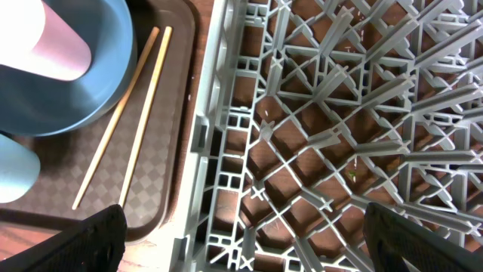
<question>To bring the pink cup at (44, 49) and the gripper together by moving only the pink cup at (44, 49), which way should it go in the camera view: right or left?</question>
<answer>right</answer>
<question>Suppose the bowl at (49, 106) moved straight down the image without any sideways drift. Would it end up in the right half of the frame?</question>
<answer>no</answer>
